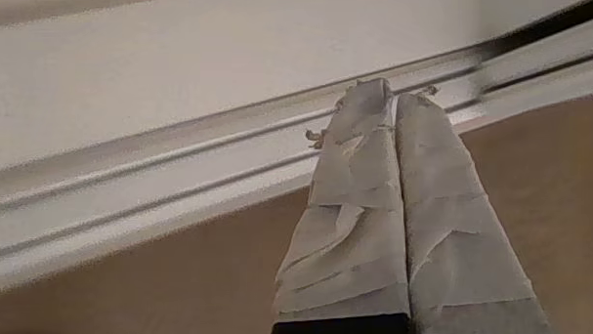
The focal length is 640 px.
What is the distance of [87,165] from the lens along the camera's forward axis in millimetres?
649

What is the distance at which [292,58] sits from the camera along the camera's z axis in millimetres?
743

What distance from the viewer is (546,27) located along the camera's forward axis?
2.435 feet

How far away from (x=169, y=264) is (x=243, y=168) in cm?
13.9

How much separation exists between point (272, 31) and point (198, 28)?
0.284 feet

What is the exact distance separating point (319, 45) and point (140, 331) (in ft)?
1.26

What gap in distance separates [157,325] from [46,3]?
1.878 feet

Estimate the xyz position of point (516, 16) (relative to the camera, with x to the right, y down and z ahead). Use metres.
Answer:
(0.280, -0.191, 0.781)

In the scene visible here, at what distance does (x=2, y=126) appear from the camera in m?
0.62

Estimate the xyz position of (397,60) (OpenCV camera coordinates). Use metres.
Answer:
(0.129, -0.137, 0.798)

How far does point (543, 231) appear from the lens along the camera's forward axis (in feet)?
3.08

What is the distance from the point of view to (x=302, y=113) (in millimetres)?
745

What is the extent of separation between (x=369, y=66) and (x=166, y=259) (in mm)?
333

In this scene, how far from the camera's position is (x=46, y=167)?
633mm

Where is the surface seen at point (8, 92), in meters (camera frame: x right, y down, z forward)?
(-0.280, -0.073, 0.627)

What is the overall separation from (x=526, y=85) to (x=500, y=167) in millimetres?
202

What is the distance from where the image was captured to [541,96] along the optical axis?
0.73m

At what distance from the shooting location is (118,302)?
0.71 metres
